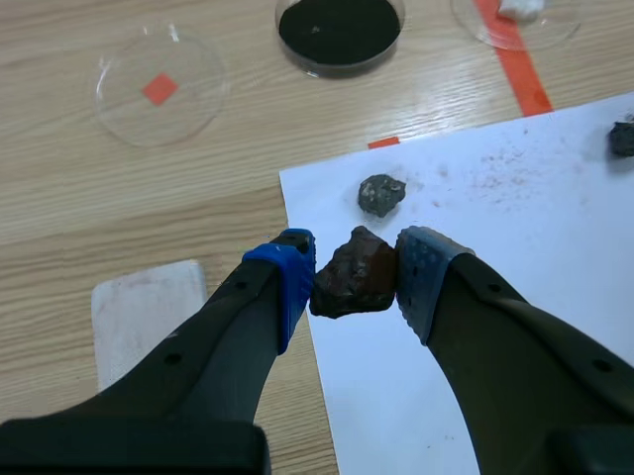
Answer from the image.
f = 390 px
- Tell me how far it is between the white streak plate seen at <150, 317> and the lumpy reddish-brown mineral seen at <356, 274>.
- About 134 mm
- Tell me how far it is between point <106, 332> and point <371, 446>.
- About 152 mm
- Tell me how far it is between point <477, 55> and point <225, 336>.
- About 267 mm
